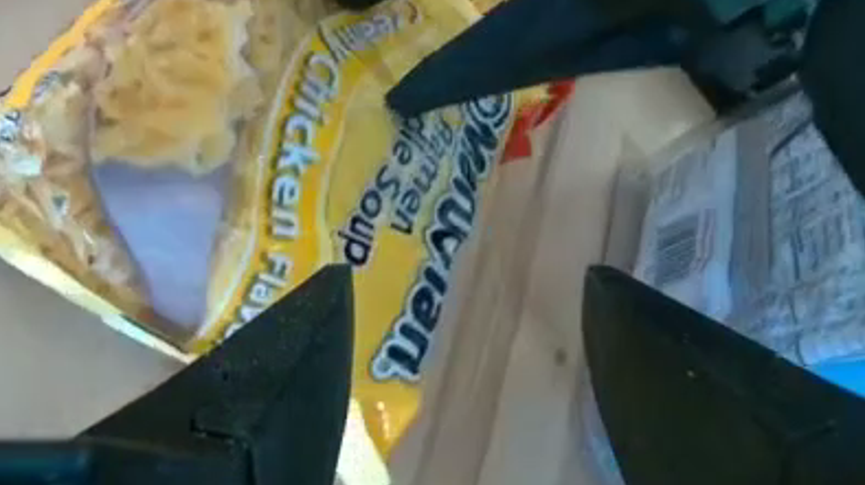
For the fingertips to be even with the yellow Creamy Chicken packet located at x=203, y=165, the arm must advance 3.1 cm.
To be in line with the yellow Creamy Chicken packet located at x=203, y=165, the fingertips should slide 4.9 cm left.
